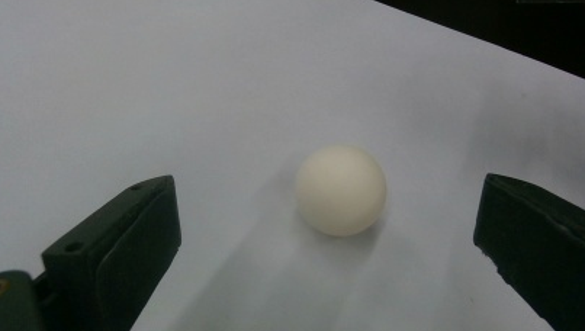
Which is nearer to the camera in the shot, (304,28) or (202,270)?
(202,270)

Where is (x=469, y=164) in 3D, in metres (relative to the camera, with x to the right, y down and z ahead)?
(0.112, 0.000, 0.197)

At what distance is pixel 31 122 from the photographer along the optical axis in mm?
170

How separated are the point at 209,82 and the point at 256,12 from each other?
0.396 ft

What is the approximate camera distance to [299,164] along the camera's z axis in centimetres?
17.7

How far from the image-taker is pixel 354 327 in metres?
0.123

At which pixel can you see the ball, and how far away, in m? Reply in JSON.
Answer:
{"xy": [340, 189], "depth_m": 0.124}

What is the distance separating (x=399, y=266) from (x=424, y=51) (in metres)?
0.225

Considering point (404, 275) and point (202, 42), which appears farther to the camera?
point (202, 42)

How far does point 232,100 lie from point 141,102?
0.055 metres

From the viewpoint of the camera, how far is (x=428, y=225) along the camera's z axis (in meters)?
0.161

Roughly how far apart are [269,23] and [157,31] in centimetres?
9.5

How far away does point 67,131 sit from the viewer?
6.66 inches

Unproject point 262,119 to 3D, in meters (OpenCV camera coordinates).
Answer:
(-0.019, -0.028, 0.197)

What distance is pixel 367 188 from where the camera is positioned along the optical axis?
0.127 meters

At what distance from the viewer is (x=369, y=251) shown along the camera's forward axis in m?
0.146

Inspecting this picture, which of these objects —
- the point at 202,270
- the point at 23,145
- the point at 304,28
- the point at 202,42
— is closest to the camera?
the point at 202,270

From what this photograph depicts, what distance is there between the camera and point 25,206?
5.40 inches
